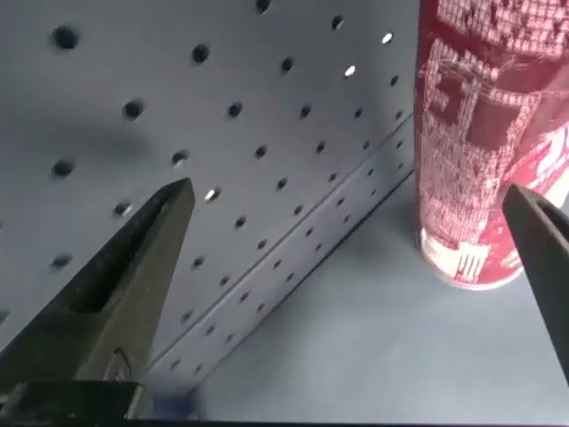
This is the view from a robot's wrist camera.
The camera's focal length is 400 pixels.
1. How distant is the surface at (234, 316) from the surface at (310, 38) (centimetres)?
roughly 14.3 centimetres
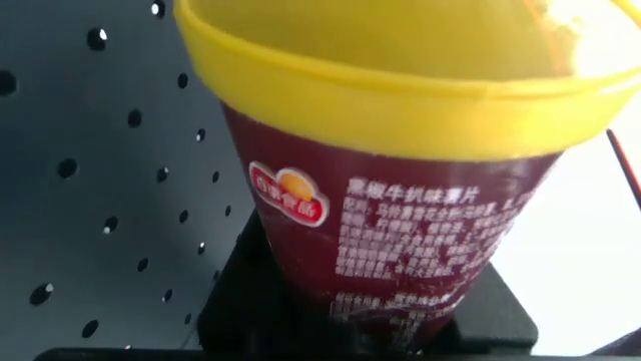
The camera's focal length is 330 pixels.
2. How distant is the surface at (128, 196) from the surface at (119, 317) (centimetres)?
roughly 4.0 centimetres
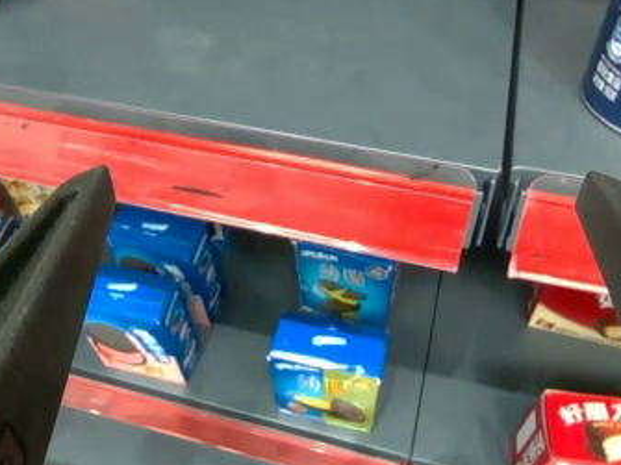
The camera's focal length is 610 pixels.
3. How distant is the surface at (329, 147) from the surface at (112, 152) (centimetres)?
roughly 10.8 centimetres
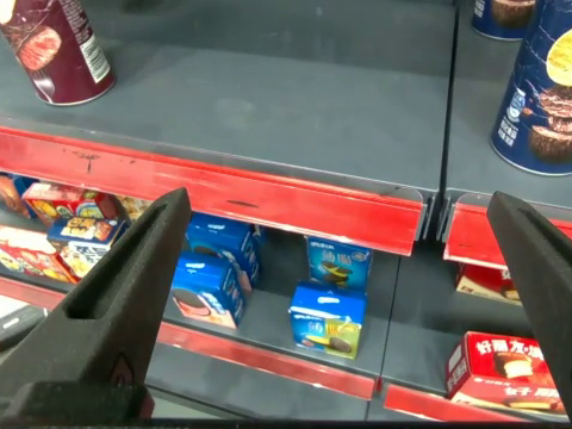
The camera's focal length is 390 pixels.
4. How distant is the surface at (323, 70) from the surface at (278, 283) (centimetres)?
roughly 36.4 centimetres
